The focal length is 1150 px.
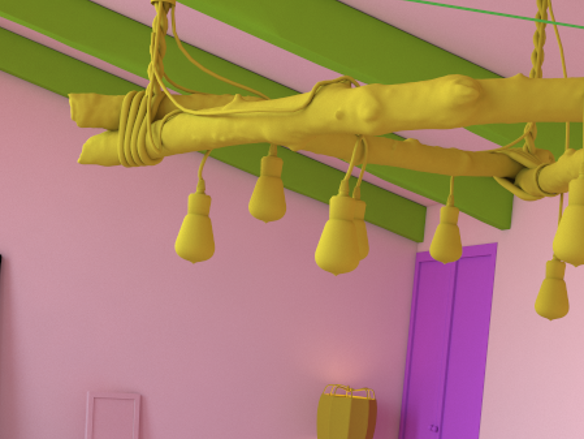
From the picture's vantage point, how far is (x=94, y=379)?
8.60 m

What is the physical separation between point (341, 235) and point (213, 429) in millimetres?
6442

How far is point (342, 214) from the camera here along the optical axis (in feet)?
8.44

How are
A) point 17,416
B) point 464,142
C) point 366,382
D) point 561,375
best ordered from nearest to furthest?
point 561,375
point 464,142
point 17,416
point 366,382

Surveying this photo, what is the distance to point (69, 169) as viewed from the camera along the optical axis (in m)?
8.68

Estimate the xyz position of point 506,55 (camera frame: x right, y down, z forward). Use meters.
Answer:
(0.96, -0.73, 5.19)

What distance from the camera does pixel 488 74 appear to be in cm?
546

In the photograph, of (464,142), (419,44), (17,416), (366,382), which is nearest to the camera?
(419,44)

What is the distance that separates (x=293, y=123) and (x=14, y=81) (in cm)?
636

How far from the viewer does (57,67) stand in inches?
337

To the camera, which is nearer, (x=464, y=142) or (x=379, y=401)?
(x=464, y=142)

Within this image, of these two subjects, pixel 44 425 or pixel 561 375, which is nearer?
pixel 561 375

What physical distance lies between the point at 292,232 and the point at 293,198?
0.26m

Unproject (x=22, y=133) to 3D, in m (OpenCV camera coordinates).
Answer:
(-1.96, -0.62, 8.62)

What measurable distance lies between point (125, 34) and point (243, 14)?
1880mm

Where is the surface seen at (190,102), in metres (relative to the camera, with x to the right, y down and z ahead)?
(-0.27, -0.31, 3.09)

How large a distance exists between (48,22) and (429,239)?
3472 mm

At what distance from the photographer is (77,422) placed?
28.1 feet

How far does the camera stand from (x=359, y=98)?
2498 mm

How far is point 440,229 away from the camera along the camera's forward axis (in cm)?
355

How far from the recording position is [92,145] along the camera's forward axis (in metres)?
3.12

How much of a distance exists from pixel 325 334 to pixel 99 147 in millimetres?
6036
